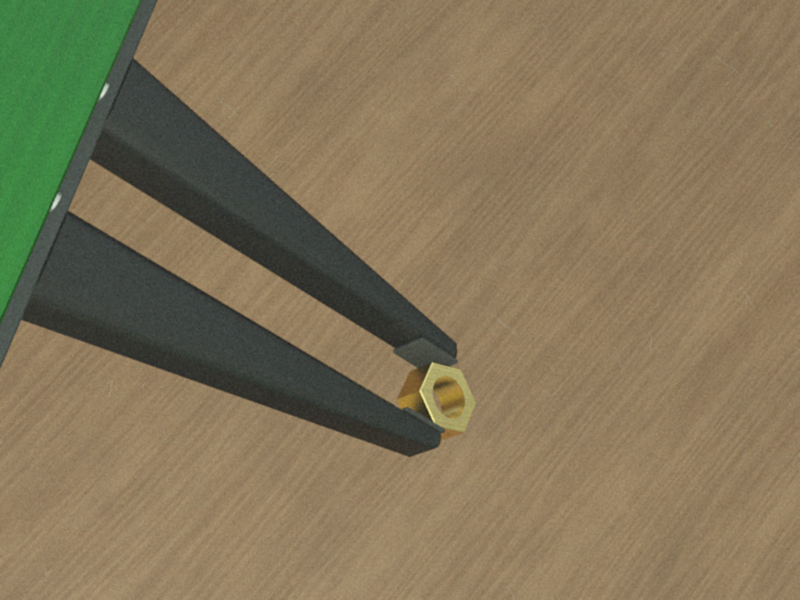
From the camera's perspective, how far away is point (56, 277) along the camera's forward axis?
26.9 cm

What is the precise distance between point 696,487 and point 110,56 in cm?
33.4

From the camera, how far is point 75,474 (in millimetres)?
524

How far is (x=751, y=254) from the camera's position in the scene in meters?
0.551

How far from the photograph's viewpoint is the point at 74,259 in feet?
0.897

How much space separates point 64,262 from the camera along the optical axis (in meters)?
0.271

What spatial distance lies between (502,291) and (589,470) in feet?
0.293

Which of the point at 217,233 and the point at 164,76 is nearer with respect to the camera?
the point at 217,233

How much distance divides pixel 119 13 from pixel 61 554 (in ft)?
0.962

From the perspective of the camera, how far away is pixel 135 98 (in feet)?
0.982

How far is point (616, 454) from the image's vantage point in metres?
0.523

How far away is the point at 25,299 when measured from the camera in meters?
0.263

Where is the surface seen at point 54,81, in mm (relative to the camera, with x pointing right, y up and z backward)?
(-79, 50, -275)

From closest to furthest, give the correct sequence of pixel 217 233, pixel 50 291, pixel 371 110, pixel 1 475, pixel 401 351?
pixel 50 291 → pixel 217 233 → pixel 401 351 → pixel 1 475 → pixel 371 110

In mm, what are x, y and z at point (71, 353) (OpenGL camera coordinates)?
(-148, -24, -541)

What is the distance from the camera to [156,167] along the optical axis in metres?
0.301

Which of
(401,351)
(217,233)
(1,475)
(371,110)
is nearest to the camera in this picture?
(217,233)

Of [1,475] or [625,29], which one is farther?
[625,29]

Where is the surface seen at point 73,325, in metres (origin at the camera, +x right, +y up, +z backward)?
(-0.075, -0.006, -0.277)

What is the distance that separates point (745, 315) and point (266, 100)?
24.5 cm

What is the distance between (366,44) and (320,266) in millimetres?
285

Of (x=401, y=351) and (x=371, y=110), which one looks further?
(x=371, y=110)
